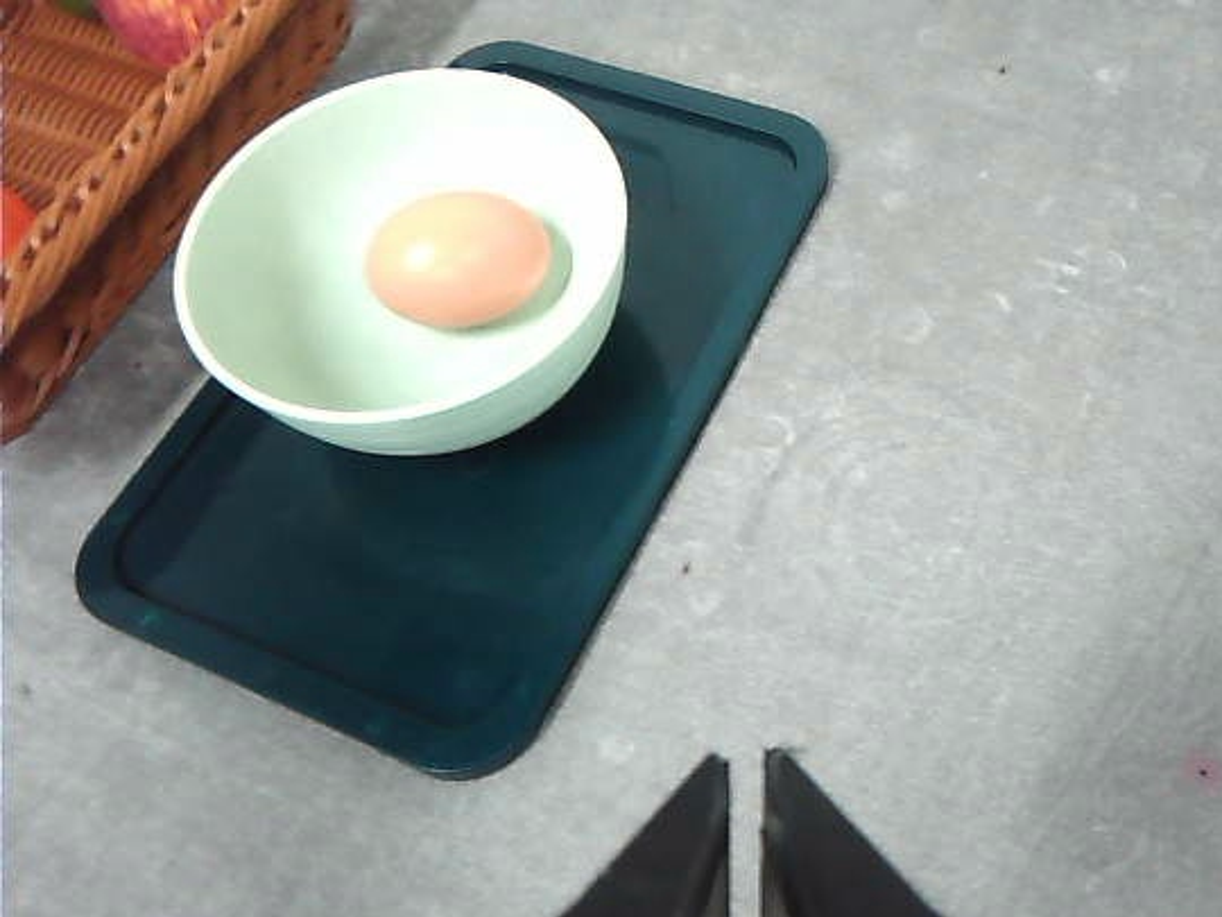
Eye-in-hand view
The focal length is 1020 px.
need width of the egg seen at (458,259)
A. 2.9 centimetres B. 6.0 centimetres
B. 6.0 centimetres
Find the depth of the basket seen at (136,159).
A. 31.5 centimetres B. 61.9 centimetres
A. 31.5 centimetres
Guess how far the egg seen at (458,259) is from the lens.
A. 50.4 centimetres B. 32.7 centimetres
B. 32.7 centimetres
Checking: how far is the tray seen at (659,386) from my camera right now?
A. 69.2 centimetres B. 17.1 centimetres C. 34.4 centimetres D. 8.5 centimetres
C. 34.4 centimetres
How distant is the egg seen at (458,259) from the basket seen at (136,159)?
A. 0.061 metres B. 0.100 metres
B. 0.100 metres
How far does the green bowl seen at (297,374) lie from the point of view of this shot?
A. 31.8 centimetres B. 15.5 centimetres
A. 31.8 centimetres
